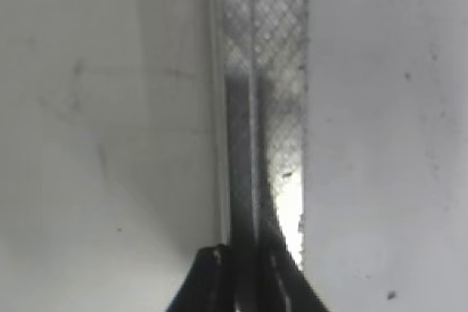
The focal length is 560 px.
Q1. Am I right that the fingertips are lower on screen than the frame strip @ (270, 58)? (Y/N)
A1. Y.

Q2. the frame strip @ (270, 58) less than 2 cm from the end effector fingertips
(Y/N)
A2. N.

